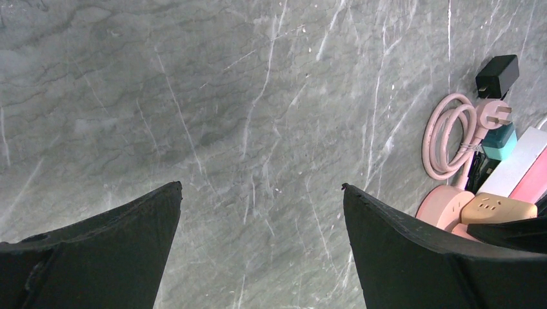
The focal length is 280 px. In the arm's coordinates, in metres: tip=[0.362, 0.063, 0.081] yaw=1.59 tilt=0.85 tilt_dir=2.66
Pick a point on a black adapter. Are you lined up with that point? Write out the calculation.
Black adapter: pixel (496, 77)
Where the gripper would land, going straight down: (219, 164)
Offset right in the image ~ 0.348 m
Offset up in the image ~ 0.083 m
Image right, in the arm's axes = (cos(yaw), sin(yaw)) = (cos(1.59), sin(1.59)) = (-0.019, 1.000)
Image up, in the arm's axes = (-sin(yaw), cos(yaw)) = (-1.000, -0.019)
Move = offset right * image right + offset up * image up = 0.348 * (-0.019, 1.000) + 0.083 * (-1.000, -0.019) = (-0.090, 0.346) m
Goal = tip + move = (0.362, 0.063) + (-0.090, 0.346) = (0.272, 0.409) m
Distance to move = sqrt((-0.090)**2 + 0.346**2) = 0.358 m
Lined up (within 0.02 m)? 0.358 >= 0.02, so no
